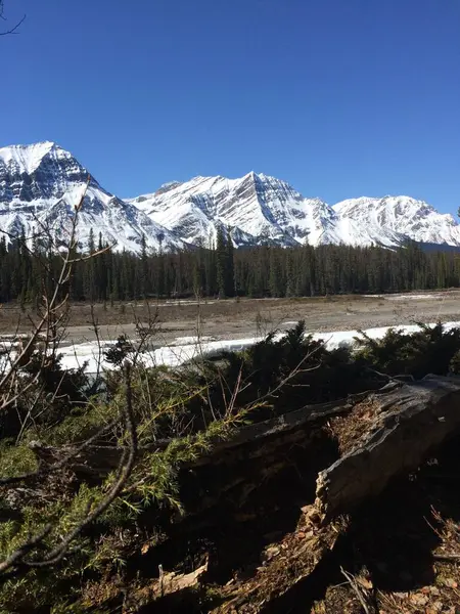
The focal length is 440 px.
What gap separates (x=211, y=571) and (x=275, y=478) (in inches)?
47.0

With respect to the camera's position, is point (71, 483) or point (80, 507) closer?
point (80, 507)

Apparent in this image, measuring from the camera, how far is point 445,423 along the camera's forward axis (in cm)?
532

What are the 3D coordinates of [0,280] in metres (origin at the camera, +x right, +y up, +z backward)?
(-34.79, 3.95, -67.19)

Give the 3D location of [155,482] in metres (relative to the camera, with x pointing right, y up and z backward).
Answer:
(-0.45, -1.06, -2.69)

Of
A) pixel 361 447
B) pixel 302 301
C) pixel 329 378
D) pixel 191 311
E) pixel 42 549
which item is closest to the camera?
pixel 42 549

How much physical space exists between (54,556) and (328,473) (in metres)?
3.00

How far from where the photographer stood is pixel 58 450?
2.08m

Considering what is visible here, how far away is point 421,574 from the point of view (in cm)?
388

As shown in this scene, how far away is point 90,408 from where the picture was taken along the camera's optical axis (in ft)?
18.1

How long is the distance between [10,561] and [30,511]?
1.82m

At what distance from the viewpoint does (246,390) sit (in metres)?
6.04

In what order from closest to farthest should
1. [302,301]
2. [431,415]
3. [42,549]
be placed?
1. [42,549]
2. [431,415]
3. [302,301]

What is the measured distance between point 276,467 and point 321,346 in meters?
3.00

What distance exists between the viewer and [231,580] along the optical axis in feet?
11.8

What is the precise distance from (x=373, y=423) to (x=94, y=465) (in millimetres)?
2968

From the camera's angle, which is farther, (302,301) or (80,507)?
(302,301)

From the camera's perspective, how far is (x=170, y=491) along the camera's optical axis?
12.4ft

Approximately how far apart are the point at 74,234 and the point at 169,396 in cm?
360

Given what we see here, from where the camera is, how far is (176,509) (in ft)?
12.7

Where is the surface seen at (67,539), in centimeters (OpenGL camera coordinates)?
(-45, -65, -123)

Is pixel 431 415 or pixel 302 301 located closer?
pixel 431 415

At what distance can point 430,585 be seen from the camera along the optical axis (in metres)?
3.72
